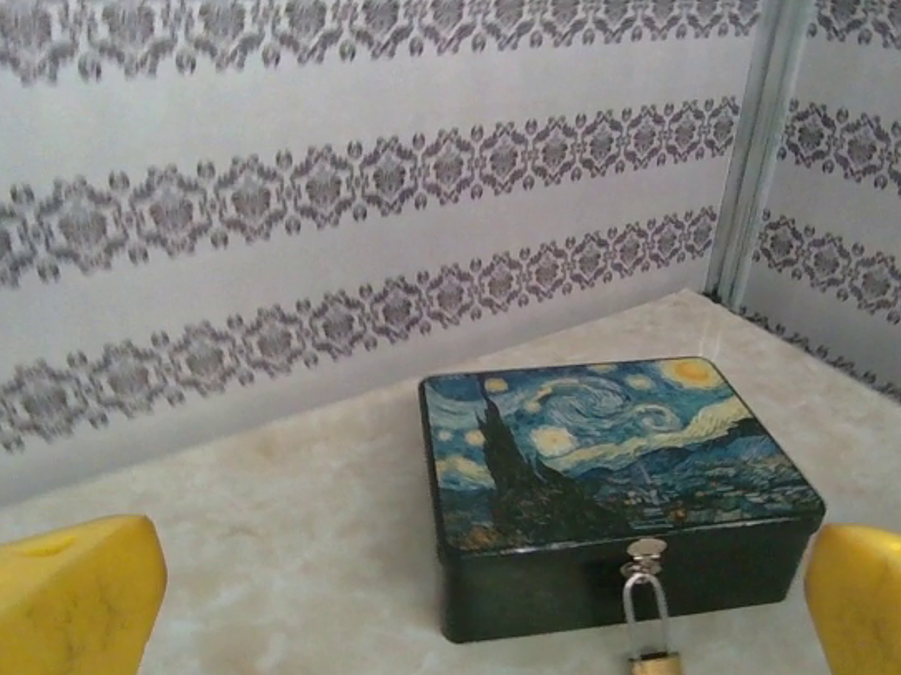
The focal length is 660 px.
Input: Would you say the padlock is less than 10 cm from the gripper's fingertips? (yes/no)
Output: no
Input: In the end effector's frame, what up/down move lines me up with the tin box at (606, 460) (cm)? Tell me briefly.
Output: You'd move 20.7 cm down.
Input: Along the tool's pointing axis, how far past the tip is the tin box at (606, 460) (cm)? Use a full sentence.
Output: Counting only the direction the gripper points, the tin box is ahead of the jaw tips by 28.2 cm.
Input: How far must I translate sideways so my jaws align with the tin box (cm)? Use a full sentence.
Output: Taken left-right from the claw, the tin box is located 8.3 cm right.
